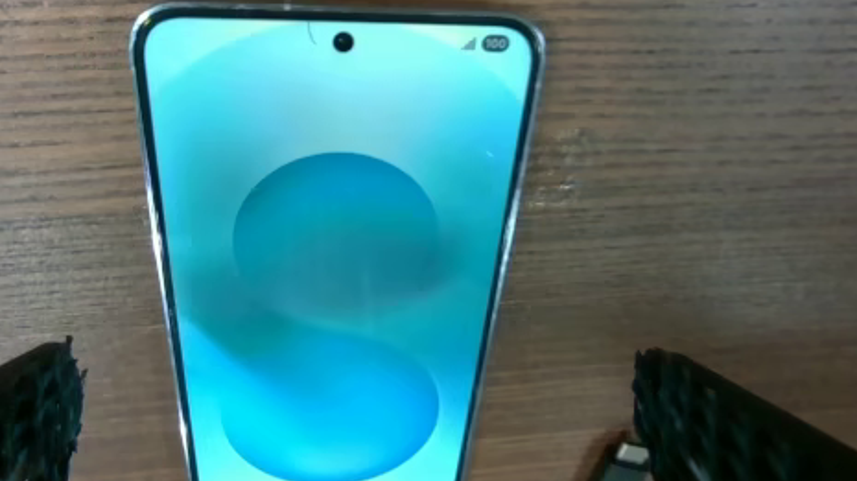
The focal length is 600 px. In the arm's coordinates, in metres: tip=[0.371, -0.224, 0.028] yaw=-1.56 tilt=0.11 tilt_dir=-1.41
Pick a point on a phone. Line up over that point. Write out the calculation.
Phone: at (338, 118)
Going straight down, the gripper lands at: (349, 266)
Offset right in the picture ~ -0.002 m
Offset up in the picture ~ 0.033 m
Picture right, in the arm's axes = (cos(yaw), sin(yaw)) = (cos(-1.56), sin(-1.56)) = (0.011, -1.000)
Picture up, in the arm's axes = (-sin(yaw), cos(yaw)) = (1.000, 0.011)
Move = offset right * picture right + offset up * picture up = -0.002 * (0.011, -1.000) + 0.033 * (1.000, 0.011) = (0.033, 0.002) m
New position = tip + move = (0.371, -0.224) + (0.033, 0.002) = (0.404, -0.222) m
Distance to move = sqrt(0.033**2 + 0.002**2) = 0.033 m
Lined up before the move (within 0.02 m)? 0.033 >= 0.02, so no
